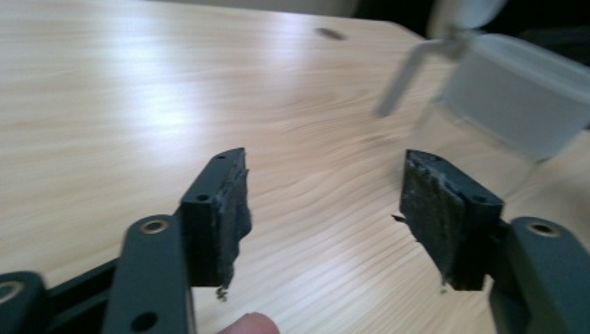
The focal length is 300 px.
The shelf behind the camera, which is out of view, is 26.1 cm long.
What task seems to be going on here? Possibly reaching to pick something up
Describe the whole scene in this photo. A dark two-fingered gripper is open above a pale wood-grain surface with light reflecting off it. On the right is a blurry whitish container-like object with a grey bar-shaped part beside it. A small rounded pinkish-red thing pokes into view at the bottom edge.
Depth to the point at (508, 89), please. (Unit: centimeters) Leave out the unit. 15.2
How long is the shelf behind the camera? 26.1 cm
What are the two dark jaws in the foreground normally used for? They are used to grasp and hold objects.
